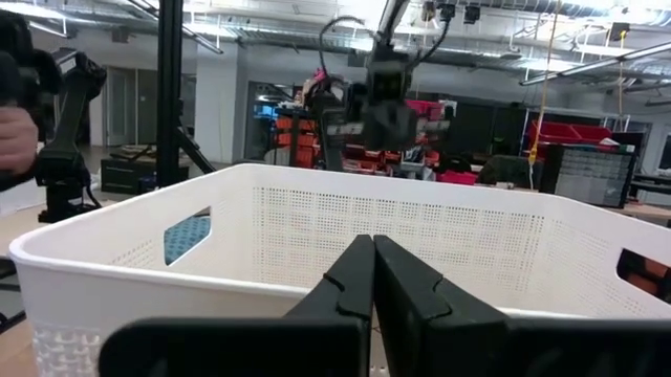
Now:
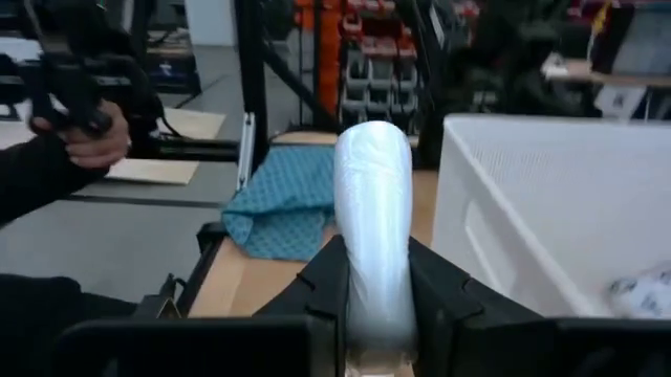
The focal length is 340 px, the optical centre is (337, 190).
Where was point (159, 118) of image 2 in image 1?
[84, 188]
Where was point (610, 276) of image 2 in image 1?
hidden
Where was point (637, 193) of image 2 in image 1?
[430, 243]
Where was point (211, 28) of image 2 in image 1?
[211, 146]
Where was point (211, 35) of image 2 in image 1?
[210, 151]
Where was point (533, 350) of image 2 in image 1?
on the gripper
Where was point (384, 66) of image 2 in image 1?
hidden
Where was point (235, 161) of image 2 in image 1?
hidden
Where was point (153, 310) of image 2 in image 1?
out of view
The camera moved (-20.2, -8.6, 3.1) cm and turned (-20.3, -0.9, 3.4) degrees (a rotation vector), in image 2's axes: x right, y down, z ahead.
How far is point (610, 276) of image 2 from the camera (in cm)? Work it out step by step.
In image 1: hidden, so can't triangulate
Depth ≈ 40.3 cm
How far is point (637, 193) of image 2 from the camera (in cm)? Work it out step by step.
In image 1: (430, 243)
Lens distortion: small
Without the rotation = (430, 243) rotated by (20.3, 0.9, -3.4) degrees = (436, 115)
Parallax in x = 436 - 637 = -201 px
Pixels from centre = 436 - 337 = 99 px
Depth = (focal length * move right - pixels from centre * move ahead) / parallax = (340 * (-20.2) - 99 * 3.1) / (-201) = (-6868 - 306.9) / (-201) = -7174.9 / (-201) = 35.7 cm
